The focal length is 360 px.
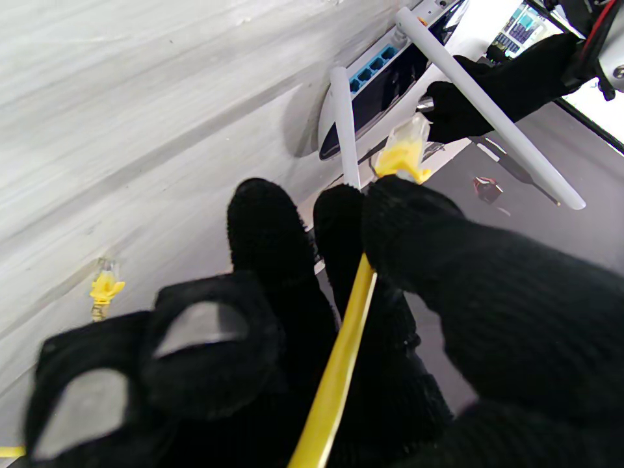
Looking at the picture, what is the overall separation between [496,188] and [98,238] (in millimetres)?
684

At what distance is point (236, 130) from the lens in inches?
9.45

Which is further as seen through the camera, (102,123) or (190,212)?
(190,212)

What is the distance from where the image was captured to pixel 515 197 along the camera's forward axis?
68.0 cm

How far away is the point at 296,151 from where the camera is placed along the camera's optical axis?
13.82 inches

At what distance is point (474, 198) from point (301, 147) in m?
0.446

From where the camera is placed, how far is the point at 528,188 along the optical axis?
0.698m

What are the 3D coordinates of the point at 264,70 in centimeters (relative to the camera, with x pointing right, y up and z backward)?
(-2.7, 9.7, -21.4)

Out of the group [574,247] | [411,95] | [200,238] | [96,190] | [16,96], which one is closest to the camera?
[16,96]

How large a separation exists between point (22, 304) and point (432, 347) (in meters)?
0.488

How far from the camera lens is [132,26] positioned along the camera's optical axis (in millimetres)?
134

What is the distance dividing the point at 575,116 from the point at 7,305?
3.519ft

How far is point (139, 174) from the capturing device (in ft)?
0.654

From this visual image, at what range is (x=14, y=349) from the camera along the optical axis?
23.8 cm

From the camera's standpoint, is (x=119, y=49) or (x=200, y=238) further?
(x=200, y=238)

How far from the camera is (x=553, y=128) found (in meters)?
0.809

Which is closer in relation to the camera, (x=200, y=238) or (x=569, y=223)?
(x=200, y=238)

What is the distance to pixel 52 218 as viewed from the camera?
0.176m

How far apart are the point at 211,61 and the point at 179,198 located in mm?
105

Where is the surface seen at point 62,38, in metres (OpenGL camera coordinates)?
(-0.080, 0.063, -0.119)

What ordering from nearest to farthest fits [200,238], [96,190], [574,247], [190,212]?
[96,190] → [190,212] → [200,238] → [574,247]

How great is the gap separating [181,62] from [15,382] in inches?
10.59

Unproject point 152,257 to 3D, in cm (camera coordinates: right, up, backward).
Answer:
(-12.5, -1.9, -28.8)
